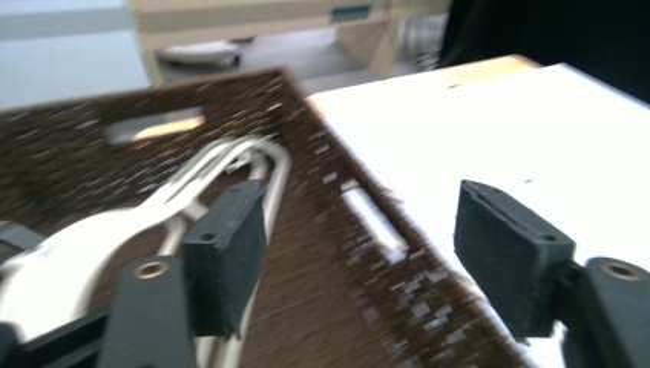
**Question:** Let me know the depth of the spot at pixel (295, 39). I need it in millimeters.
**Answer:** Approx. 2208 millimeters

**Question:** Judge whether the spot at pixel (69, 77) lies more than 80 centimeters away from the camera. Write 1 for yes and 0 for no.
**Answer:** 1

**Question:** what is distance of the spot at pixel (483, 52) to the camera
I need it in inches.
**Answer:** Approx. 60.4 inches

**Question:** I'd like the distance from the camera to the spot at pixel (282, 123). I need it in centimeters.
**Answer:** Approx. 36.8 centimeters

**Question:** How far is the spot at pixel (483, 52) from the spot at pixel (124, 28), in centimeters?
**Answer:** Approx. 148.7 centimeters

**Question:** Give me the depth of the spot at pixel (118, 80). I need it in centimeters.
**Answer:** Approx. 124.7 centimeters

